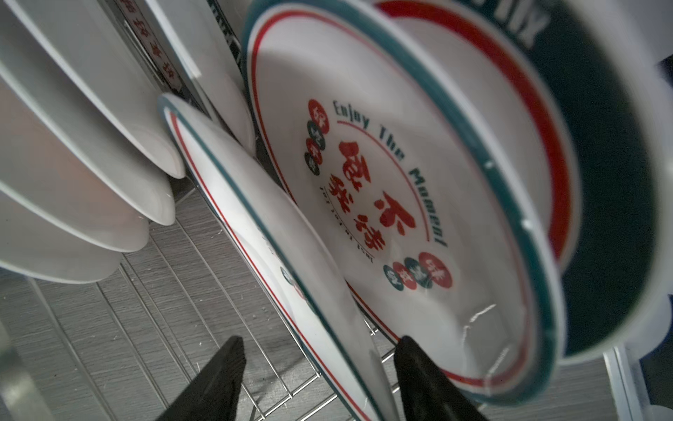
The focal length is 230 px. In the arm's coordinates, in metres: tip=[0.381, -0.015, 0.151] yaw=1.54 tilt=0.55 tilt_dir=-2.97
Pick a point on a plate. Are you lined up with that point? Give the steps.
Plate: at (398, 176)
Going straight down, the gripper lands at: (336, 278)
Error right in the picture ≈ 0.032 m
Error up in the picture ≈ 0.063 m
Picture right, in the arm's axes = (cos(yaw), sin(yaw)) = (cos(1.54), sin(1.54)) = (0.031, 1.000)
Picture up, in the arm's axes = (-sin(yaw), cos(yaw)) = (-1.000, 0.031)
Move = error right × picture right + error up × picture up = 0.032 × (0.031, 1.000) + 0.063 × (-1.000, 0.031) = (-0.062, 0.034) m
New position = tip + move = (0.381, -0.015) + (-0.062, 0.034) = (0.319, 0.019) m
Length of the move = √((-0.062)² + 0.034²) = 0.071 m
Lined up (within 0.02 m)? 0.071 ≥ 0.02, so no
